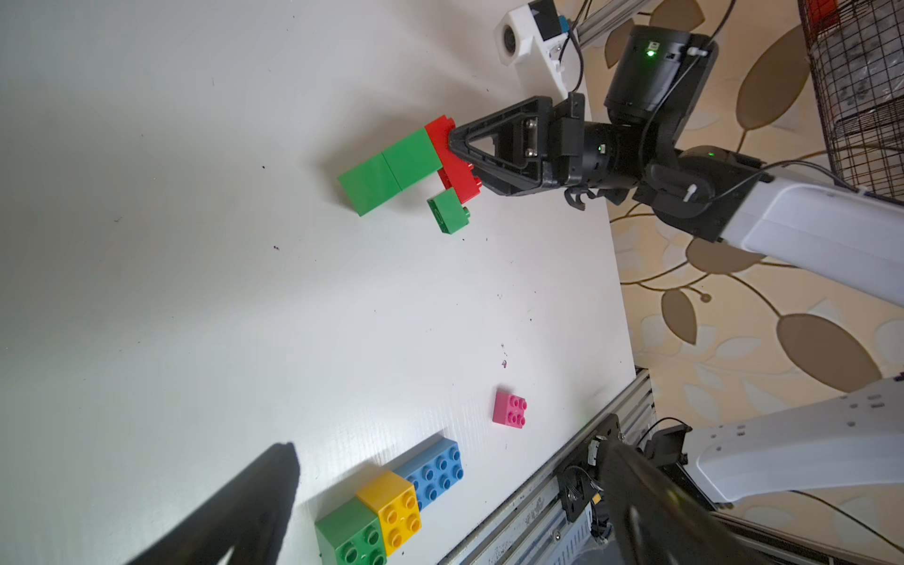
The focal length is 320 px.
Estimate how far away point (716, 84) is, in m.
0.568
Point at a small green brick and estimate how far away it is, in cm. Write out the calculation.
Location: (449, 211)
Edges: (440, 193), (459, 229)
Span in the image = √((459 − 440)² + (229 − 193)²) = 41 px
Actual span ≈ 3.2 cm
Depth = focal length × actual span ÷ span in the image = 320 × 3.2 ÷ 41 = 25.0 cm
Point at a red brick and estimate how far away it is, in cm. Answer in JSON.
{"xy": [457, 170], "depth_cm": 26.9}
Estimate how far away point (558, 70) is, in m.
0.295
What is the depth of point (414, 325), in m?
0.298
